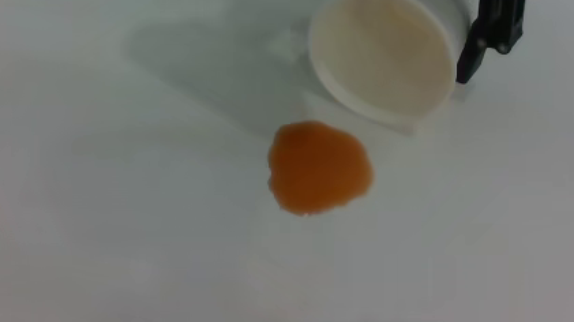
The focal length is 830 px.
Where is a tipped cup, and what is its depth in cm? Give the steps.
Location: (383, 49)
Edges: (314, 16), (456, 68)
Apparent span = sqrt((456 - 314)^2 + (68 - 16)^2) = 151 px
Real span ≈ 7.3 cm
Depth = focal length * real span / apparent span = 830 * 7.3 / 151 = 40.1 cm
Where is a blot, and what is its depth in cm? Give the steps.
Location: (318, 165)
Edges: (270, 170), (371, 164)
Apparent span = sqrt((371 - 270)^2 + (170 - 164)^2) = 101 px
Real span ≈ 4.8 cm
Depth = focal length * real span / apparent span = 830 * 4.8 / 101 = 39.4 cm
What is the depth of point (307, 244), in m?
0.355
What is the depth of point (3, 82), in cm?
40.6
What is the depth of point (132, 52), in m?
0.428
